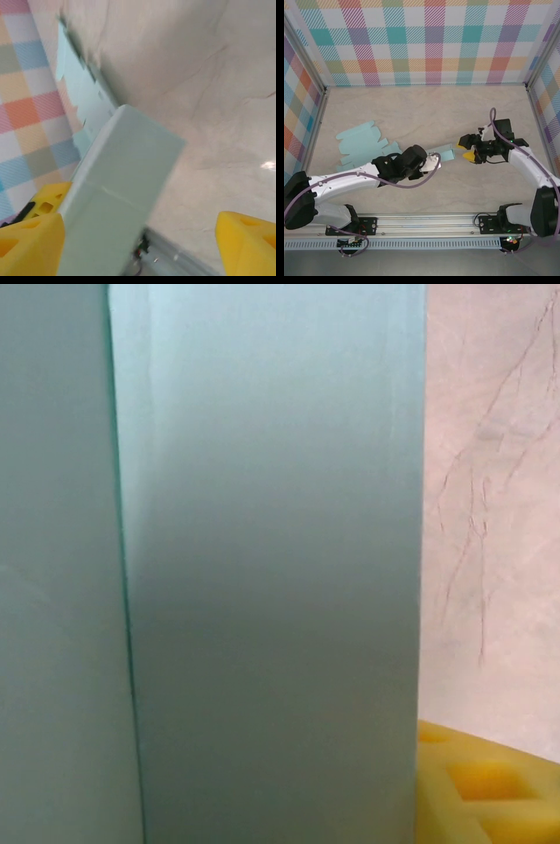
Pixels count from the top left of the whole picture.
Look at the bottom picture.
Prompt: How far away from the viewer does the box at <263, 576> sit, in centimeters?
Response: 5.5 cm

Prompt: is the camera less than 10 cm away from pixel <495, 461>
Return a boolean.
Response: false

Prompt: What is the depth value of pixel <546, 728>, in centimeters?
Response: 17.6 cm

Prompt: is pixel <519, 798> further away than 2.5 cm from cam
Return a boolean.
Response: true

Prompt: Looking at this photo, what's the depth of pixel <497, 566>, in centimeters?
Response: 19.1 cm

